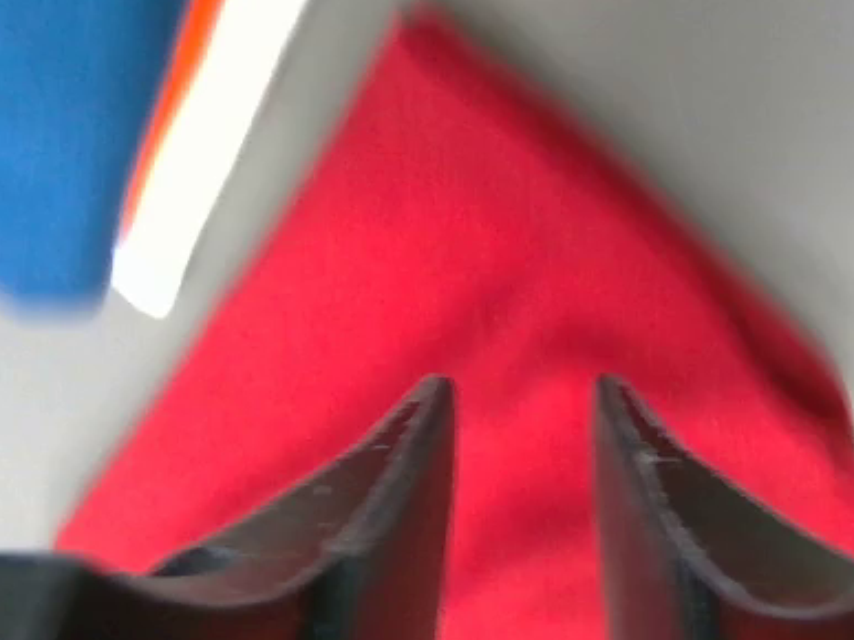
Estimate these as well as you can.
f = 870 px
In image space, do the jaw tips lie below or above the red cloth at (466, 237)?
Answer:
In the image, the jaw tips are below the red cloth at (466, 237).
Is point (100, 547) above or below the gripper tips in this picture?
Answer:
Point (100, 547) appears below the gripper tips in the picture.
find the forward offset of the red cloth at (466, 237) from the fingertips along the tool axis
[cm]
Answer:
The forward distance from the fingertips along the gripper's pointing direction to the red cloth is 4.4 centimeters.
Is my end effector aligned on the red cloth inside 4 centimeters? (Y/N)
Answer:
Y
